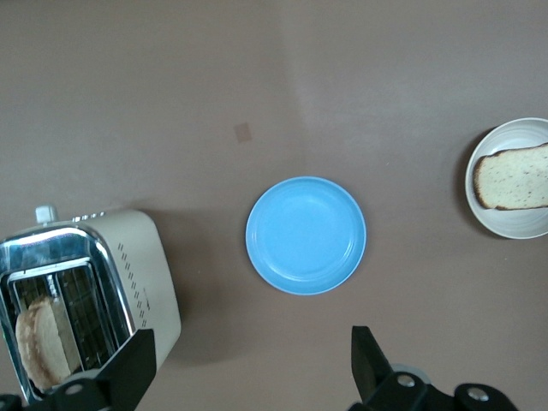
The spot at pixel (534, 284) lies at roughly 58.2 centimetres from the camera.
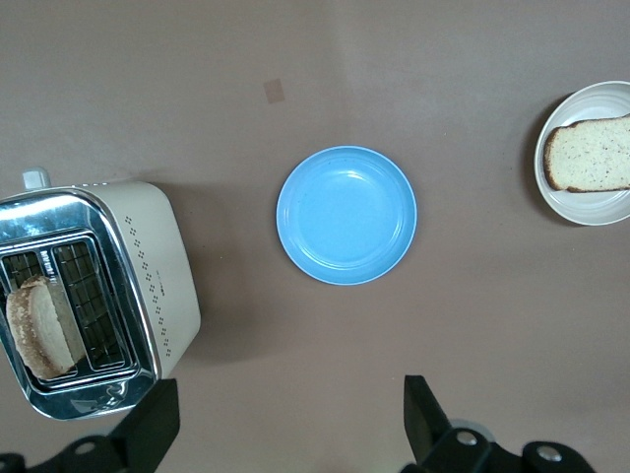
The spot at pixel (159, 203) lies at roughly 50.7 centimetres from the camera.
